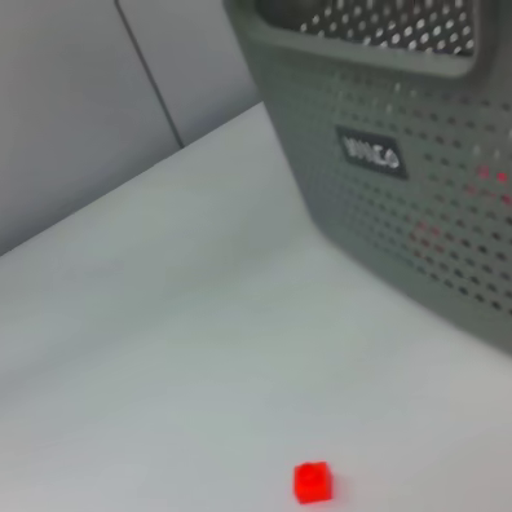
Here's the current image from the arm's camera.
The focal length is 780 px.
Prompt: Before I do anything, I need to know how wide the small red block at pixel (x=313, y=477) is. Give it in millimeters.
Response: 17mm, roughly.

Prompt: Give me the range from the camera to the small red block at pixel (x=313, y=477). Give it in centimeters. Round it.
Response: 36cm or so.

